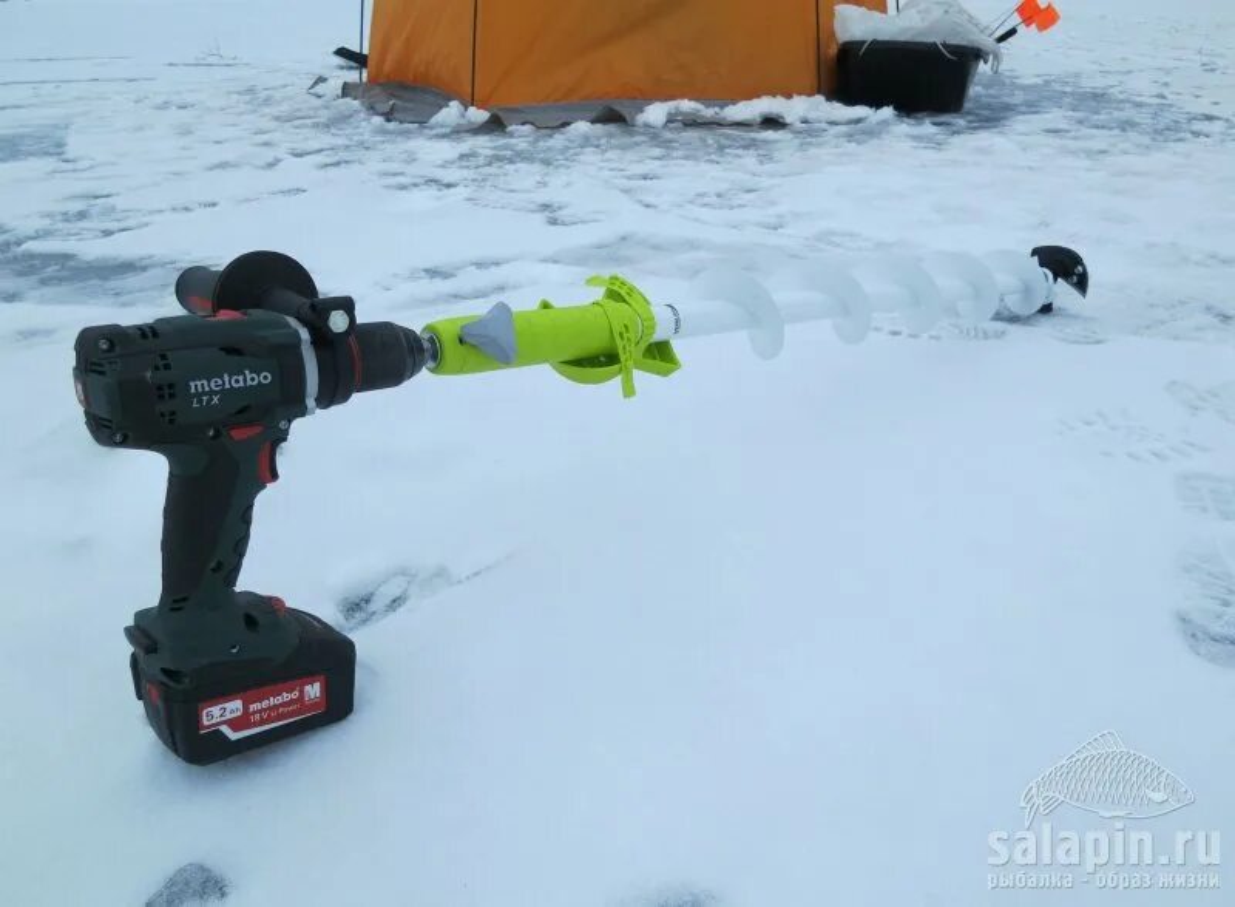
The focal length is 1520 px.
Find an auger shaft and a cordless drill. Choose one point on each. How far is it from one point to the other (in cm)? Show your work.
Auger shaft: at (749, 311), depth ≈ 121.6 cm
Cordless drill: at (216, 484), depth ≈ 84.2 cm
Offset in the image plane ≈ 35.2 cm
Depth offset = 121.6 − 84.2 = 37.4 cm
Total distance = √(offset in the image plane² + depth offset²) = √(35.2² + 37.4²) = 51.4 cm
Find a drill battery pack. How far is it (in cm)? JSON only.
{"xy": [246, 689], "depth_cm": 85.4}
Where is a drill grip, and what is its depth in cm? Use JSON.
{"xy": [212, 512], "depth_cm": 84.7}
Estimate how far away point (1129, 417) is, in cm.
130.4
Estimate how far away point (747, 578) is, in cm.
105.1
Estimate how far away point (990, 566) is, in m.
1.064
